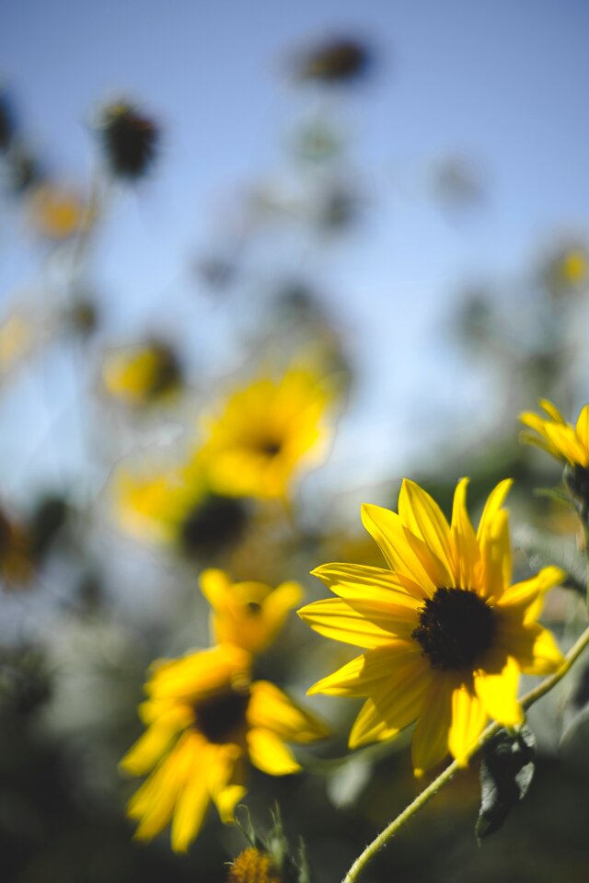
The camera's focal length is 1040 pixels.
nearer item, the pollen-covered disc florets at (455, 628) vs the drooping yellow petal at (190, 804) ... The pollen-covered disc florets
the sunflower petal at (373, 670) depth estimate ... 10.8 in
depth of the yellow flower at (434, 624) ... 11.1 in
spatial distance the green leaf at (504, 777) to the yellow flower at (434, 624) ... 1.7 in
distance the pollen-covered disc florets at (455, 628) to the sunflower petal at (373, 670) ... 1.0 in
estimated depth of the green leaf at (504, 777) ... 10.1 in
